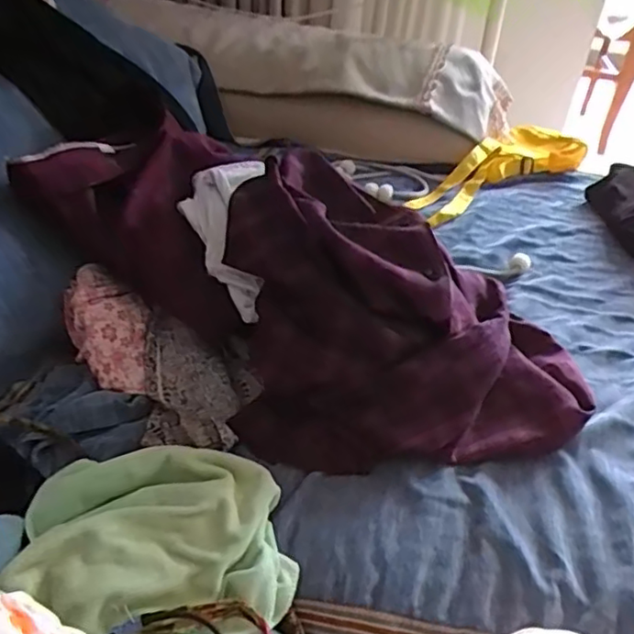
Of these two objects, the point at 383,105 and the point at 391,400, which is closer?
the point at 391,400

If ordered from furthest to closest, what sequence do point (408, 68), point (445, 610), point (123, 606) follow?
point (408, 68) → point (445, 610) → point (123, 606)

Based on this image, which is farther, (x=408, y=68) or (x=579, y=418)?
(x=408, y=68)

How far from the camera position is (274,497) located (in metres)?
0.544

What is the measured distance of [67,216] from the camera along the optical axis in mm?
684

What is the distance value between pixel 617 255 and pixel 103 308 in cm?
70.9

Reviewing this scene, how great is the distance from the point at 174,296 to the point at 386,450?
0.287 meters

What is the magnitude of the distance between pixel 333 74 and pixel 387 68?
6.24 inches

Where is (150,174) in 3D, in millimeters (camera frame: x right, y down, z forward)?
(-182, -155, 710)

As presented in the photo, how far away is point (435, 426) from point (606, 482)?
0.566 feet

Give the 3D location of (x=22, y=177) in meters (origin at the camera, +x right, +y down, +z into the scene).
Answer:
(-0.294, -0.139, 0.651)

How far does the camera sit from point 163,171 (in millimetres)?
714

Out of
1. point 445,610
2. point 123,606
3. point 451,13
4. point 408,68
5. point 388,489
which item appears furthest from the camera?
point 451,13

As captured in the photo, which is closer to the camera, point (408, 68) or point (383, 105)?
point (383, 105)

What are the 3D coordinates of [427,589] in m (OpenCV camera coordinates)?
(0.093, 0.229, 0.522)

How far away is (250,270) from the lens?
632mm

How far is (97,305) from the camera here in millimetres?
668

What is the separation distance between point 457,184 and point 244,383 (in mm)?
538

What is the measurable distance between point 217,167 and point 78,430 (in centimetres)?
33.2

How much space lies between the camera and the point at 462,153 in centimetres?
106.2

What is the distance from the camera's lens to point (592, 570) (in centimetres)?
52.5

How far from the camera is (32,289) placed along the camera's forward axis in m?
0.659

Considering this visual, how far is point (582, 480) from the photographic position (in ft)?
1.950
